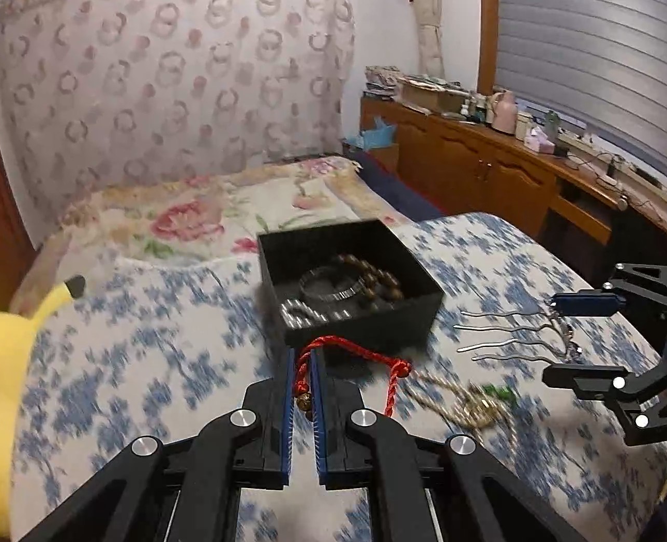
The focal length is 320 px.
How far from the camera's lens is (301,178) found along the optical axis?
4.259 ft

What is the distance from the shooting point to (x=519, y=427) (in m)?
0.201

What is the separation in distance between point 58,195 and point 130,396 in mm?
2083

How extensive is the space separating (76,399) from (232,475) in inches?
9.38

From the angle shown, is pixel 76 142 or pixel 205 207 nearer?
pixel 205 207

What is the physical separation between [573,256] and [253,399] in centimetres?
167.0

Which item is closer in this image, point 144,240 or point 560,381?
point 560,381

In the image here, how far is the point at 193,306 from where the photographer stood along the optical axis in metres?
0.292

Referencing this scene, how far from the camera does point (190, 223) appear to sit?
98.4 cm

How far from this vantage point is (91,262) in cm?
72.7

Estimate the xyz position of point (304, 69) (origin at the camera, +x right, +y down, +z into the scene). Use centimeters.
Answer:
(-15.8, -133.4, 179.0)

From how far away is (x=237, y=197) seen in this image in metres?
1.151

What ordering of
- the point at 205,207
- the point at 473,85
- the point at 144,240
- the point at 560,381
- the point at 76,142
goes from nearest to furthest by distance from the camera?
the point at 560,381 < the point at 144,240 < the point at 205,207 < the point at 76,142 < the point at 473,85

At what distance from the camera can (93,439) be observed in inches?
6.46

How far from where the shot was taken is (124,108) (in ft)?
4.599

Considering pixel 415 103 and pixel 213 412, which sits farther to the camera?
pixel 415 103

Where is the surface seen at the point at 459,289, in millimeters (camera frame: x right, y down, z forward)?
(142, 20, 337)

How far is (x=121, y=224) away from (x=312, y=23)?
172.3cm

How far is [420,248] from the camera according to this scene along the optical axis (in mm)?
401

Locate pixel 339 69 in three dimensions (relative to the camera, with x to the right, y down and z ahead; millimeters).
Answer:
(77, -1393, 1881)

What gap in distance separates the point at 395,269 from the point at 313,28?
2075 mm

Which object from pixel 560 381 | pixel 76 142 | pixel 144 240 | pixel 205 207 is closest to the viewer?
pixel 560 381

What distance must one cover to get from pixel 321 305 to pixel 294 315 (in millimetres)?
27
